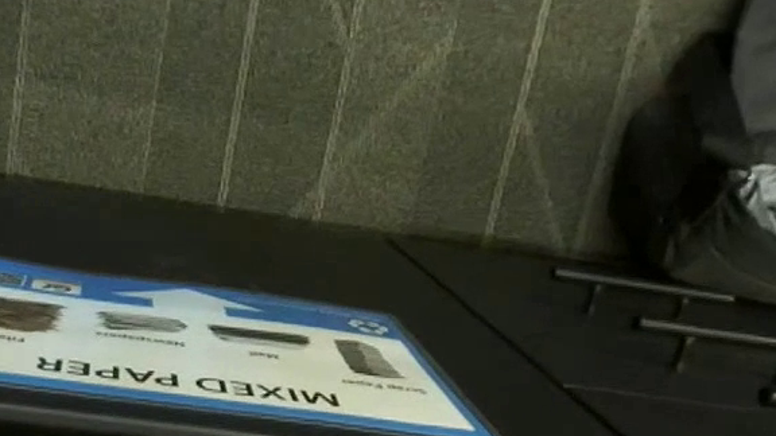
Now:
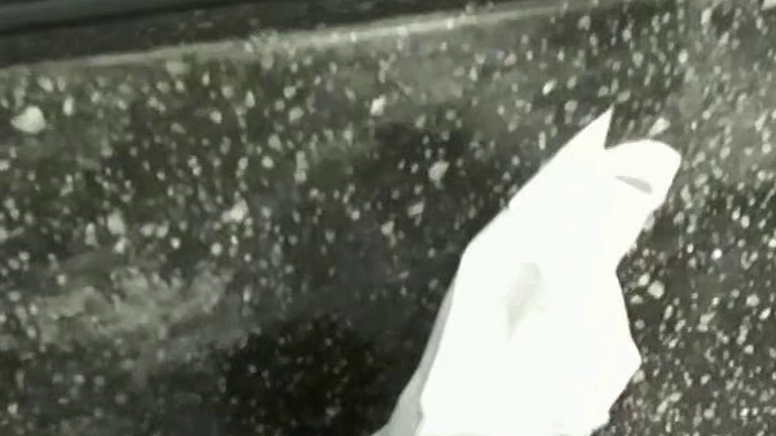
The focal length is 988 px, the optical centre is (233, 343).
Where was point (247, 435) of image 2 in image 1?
out of view
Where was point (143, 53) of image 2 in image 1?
out of view
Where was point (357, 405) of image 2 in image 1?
out of view
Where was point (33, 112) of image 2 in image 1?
out of view
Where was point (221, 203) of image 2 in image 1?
out of view
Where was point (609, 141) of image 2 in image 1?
out of view
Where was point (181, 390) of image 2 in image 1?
out of view
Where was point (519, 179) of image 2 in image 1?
out of view
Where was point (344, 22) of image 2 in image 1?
out of view
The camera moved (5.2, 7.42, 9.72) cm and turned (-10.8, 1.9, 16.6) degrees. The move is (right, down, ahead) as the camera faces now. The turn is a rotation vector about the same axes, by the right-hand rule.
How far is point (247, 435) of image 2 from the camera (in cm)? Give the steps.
Match in image 1: out of view, so can't triangulate
Estimated depth: about 21.2 cm
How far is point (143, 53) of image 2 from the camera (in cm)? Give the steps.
Match in image 1: out of view, so can't triangulate
Estimated depth: about 17.4 cm
